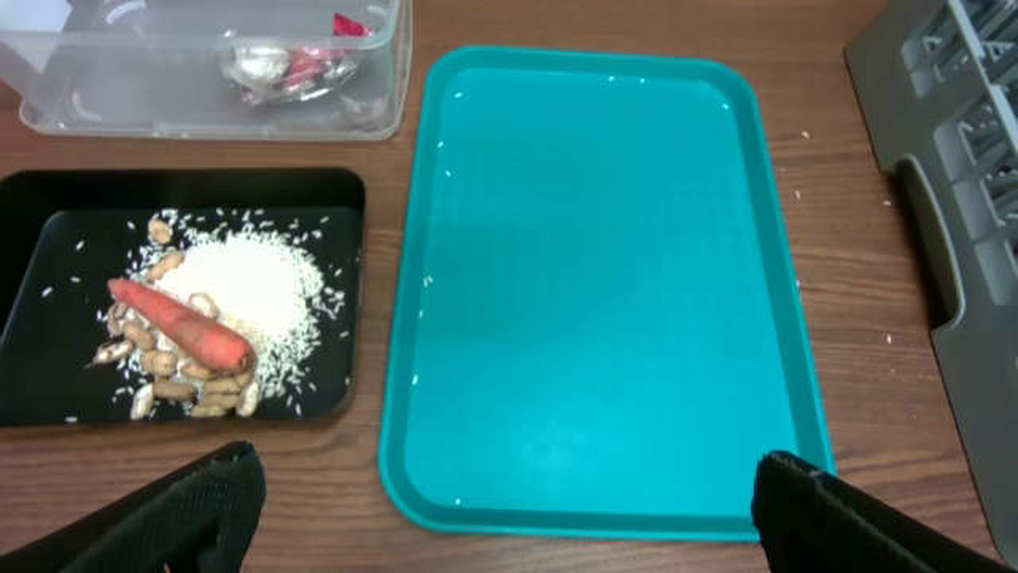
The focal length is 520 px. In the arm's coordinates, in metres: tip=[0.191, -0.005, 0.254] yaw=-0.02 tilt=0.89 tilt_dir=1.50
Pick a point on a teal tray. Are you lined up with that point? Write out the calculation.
Teal tray: at (602, 382)
Where the gripper would land if it went straight down: (482, 507)
Gap right in the image ≈ 0.083 m
Gap up in the image ≈ 0.084 m
Image right, in the arm's axes = (cos(yaw), sin(yaw)) = (cos(-0.02), sin(-0.02)) = (1.000, -0.020)
Image up, in the arm's axes = (-sin(yaw), cos(yaw)) = (0.020, 1.000)
Move = gap right × image right + gap up × image up = 0.083 × (1.000, -0.020) + 0.084 × (0.020, 1.000) = (0.085, 0.082) m
New position = tip + move = (0.191, -0.005) + (0.085, 0.082) = (0.276, 0.077) m
Distance to move = √(0.085² + 0.082²) = 0.118 m
Lined up (within 0.02 m)? 0.118 ≥ 0.02, so no
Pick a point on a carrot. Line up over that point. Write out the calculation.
Carrot: at (217, 347)
Where the gripper would land if it went straight down: (482, 507)
Gap right in the image ≈ -0.170 m
Gap up in the image ≈ 0.088 m
Image right, in the arm's axes = (cos(yaw), sin(yaw)) = (cos(-0.02), sin(-0.02)) = (1.000, -0.020)
Image up, in the arm's axes = (-sin(yaw), cos(yaw)) = (0.020, 1.000)
Move = gap right × image right + gap up × image up = -0.170 × (1.000, -0.020) + 0.088 × (0.020, 1.000) = (-0.168, 0.091) m
New position = tip + move = (0.191, -0.005) + (-0.168, 0.091) = (0.023, 0.086) m
Distance to move = √((-0.168)² + 0.091²) = 0.191 m
Lined up before the move (within 0.02 m)? 0.191 ≥ 0.02, so no
